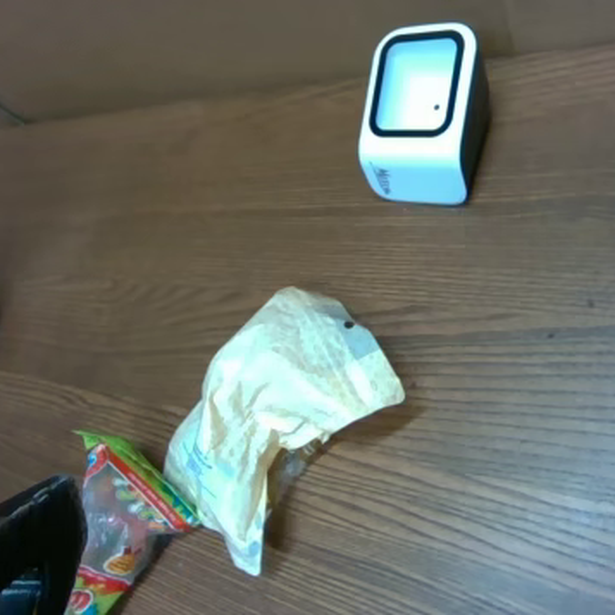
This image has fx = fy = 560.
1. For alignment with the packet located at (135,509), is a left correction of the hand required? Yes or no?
yes
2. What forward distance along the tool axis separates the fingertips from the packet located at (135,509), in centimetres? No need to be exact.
roughly 25 centimetres
